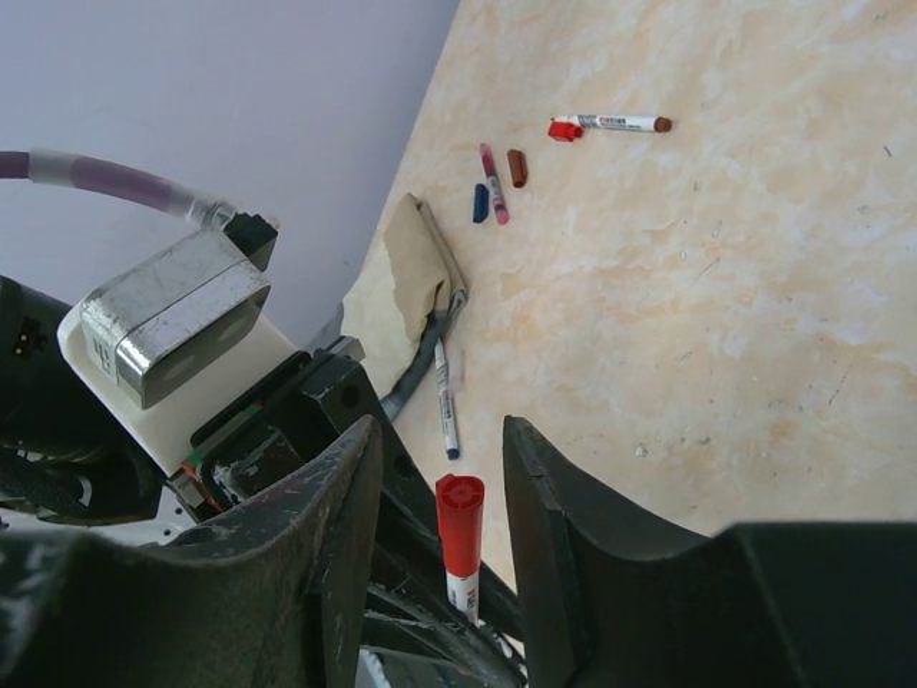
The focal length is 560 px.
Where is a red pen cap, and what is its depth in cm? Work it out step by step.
Position in the image: (460, 493)
Endpoints: (439, 526), (482, 526)
Size in the image = 482 − 439 = 43 px
Real size ≈ 1.1 cm
Distance = focal length × real size ÷ size in the image = 560 × 1.1 ÷ 43 = 14.3 cm
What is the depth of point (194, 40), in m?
0.650
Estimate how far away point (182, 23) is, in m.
0.641
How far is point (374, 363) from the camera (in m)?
0.595
